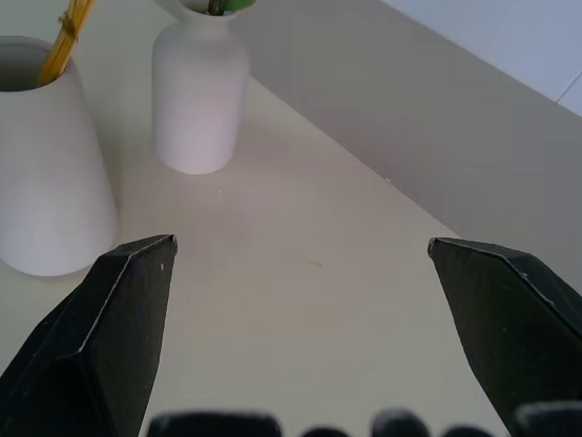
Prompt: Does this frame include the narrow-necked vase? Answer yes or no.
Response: yes

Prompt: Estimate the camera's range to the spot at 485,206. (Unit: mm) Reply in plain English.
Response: Measured from the camera, the spot at 485,206 is 450 mm away.

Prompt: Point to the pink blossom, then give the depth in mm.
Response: I don't see any pink blossom in this image.

